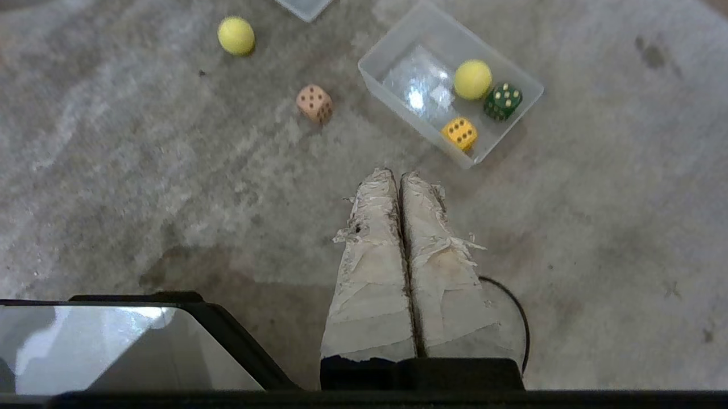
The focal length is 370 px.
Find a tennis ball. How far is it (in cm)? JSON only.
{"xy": [473, 79], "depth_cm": 62.6}
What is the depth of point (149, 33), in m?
0.75
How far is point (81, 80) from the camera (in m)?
0.74
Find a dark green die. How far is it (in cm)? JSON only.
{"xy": [503, 100], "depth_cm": 62.2}
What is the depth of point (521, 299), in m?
0.61
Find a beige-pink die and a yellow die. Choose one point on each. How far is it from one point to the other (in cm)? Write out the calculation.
Beige-pink die: at (314, 103), depth ≈ 64.6 cm
Yellow die: at (459, 133), depth ≈ 61.5 cm
Offset across the image ≈ 25.4 cm
Depth offset = 64.6 - 61.5 = 3.1 cm
Straight-line distance = √(offset across the image² + depth offset²) = √(25.4² + 3.1²) = 25.6 cm
